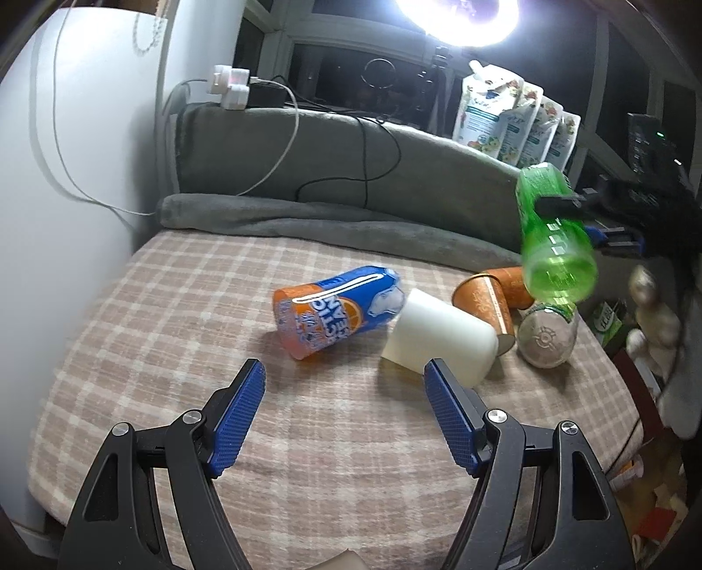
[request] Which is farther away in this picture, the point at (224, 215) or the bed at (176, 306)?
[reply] the point at (224, 215)
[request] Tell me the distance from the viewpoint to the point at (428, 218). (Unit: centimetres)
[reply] about 44.2 centimetres
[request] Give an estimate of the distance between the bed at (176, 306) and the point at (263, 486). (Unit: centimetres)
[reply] about 21.1 centimetres
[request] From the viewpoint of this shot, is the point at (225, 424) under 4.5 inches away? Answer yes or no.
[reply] yes
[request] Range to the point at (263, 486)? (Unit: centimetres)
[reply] about 14.8 centimetres
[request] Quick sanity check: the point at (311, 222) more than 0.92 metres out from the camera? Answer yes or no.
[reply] no
